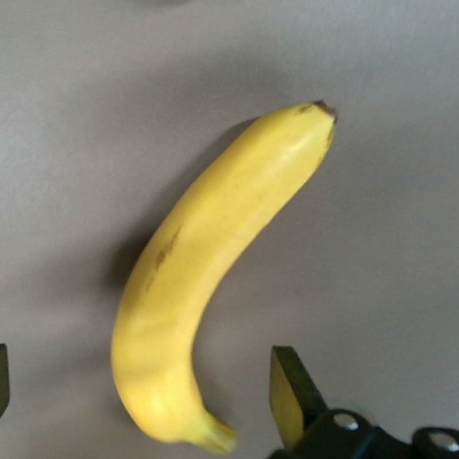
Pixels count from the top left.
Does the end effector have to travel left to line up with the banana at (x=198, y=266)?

Nope.

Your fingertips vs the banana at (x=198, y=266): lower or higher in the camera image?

Lower.

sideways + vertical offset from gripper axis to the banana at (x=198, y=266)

Right 2.4 cm, up 3.0 cm.

